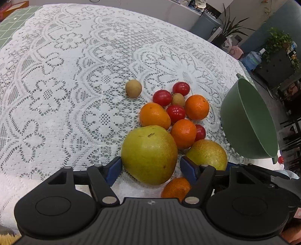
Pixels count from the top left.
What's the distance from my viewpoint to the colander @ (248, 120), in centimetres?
Approximately 19.5 cm.
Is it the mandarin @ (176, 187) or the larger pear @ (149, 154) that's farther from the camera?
The mandarin is further away.
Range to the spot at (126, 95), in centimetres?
Looks like 21.6 cm.
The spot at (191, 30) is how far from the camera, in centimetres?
135.8 cm or so.
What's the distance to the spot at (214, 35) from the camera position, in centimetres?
I'd say 149.2 cm.
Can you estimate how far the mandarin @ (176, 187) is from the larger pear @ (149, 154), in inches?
I get 2.4 in.
